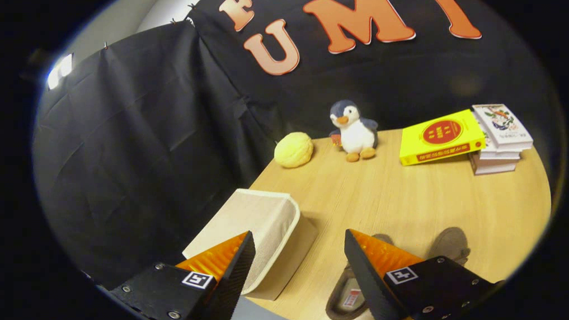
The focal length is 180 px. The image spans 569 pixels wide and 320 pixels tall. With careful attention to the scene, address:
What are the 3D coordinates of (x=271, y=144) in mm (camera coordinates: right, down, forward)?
(-93, -125, 1252)

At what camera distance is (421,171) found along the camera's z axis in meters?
0.41

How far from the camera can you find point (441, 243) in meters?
0.20

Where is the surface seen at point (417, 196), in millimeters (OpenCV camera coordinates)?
(327, 105, 363)

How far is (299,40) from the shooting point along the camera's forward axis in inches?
25.48

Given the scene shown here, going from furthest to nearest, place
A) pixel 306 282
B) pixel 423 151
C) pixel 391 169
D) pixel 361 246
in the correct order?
1. pixel 391 169
2. pixel 423 151
3. pixel 306 282
4. pixel 361 246

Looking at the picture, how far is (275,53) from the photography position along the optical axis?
2.519 ft

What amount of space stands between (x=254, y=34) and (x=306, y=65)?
0.36 m

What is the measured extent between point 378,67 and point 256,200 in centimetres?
68.0

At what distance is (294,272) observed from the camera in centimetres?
35.7

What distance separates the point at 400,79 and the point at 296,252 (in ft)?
2.43

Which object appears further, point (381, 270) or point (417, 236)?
point (417, 236)

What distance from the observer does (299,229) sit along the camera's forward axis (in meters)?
0.37

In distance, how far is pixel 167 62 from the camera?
0.83 meters

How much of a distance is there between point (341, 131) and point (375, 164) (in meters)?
0.18

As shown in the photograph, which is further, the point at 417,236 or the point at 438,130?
the point at 438,130

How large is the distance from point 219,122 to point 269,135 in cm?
35.2

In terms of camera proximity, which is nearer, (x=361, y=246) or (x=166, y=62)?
(x=361, y=246)

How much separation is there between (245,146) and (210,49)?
0.83 m

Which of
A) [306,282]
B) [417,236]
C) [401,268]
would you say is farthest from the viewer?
[306,282]

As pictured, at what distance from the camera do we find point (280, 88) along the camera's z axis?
92.9cm

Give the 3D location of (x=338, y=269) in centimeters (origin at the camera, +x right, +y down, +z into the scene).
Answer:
(11.3, 27.8, 32.5)

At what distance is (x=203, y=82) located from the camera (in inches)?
40.19
